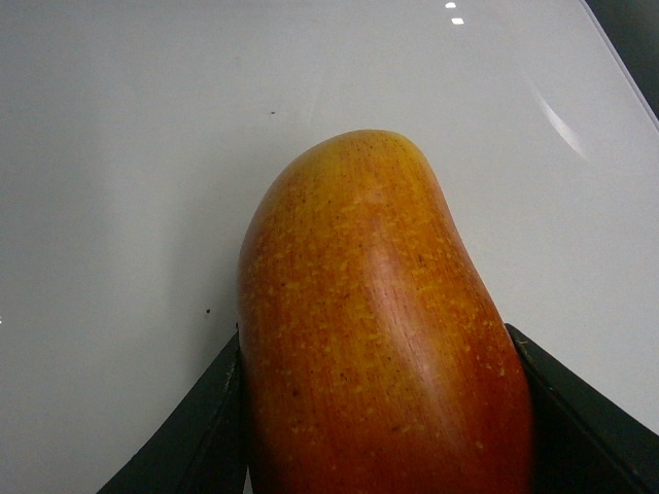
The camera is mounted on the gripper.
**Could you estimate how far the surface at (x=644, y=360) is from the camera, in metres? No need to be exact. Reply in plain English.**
The depth of the surface at (x=644, y=360) is 0.15 m.

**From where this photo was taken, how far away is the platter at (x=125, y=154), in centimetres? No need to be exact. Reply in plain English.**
The platter at (x=125, y=154) appears at a camera distance of 13 cm.

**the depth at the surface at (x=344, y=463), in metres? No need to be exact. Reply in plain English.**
In camera coordinates, the surface at (x=344, y=463) has a depth of 0.06 m.

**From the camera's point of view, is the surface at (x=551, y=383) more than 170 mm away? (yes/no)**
no

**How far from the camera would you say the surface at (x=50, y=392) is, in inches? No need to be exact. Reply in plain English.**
The surface at (x=50, y=392) is at a depth of 4 in.

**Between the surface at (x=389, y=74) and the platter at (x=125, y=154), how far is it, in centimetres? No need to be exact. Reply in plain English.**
The 3D distance between the platter at (x=125, y=154) and the surface at (x=389, y=74) comes to 10 cm.

